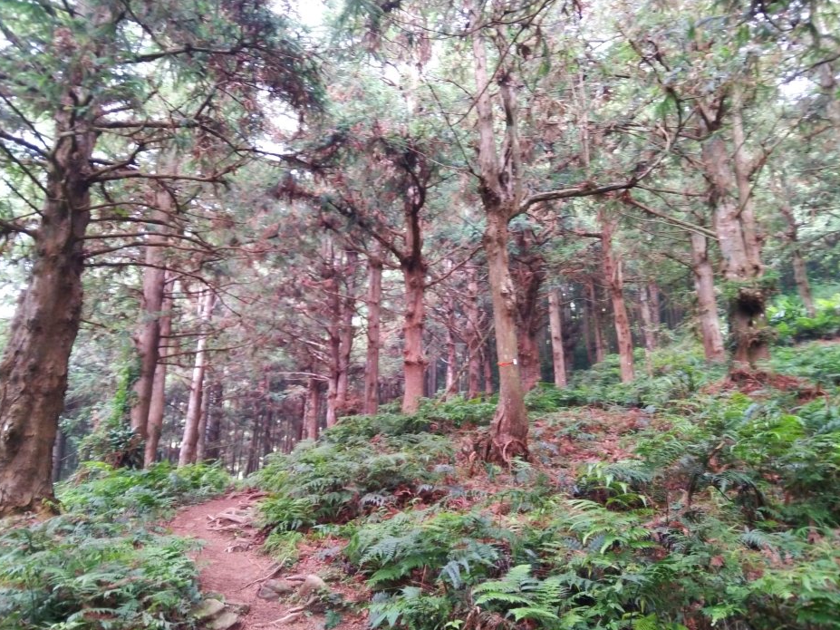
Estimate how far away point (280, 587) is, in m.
5.09
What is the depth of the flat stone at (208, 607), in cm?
437.9
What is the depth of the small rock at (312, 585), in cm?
495.7
